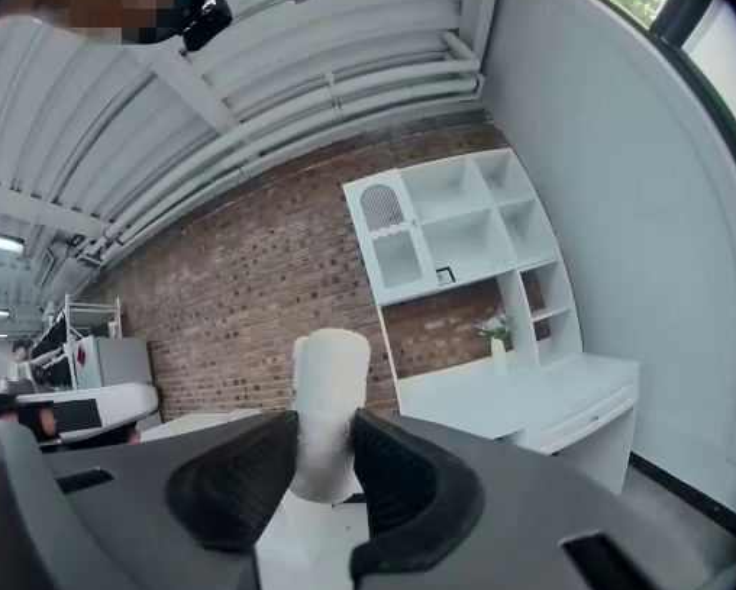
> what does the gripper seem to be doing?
holding up a white, roll-shaped object
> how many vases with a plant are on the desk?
one
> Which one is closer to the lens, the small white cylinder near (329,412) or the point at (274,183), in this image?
The small white cylinder near (329,412).
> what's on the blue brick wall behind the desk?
the brick is brownish red, not blue
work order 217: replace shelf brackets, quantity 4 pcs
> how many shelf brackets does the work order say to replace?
4 pcs
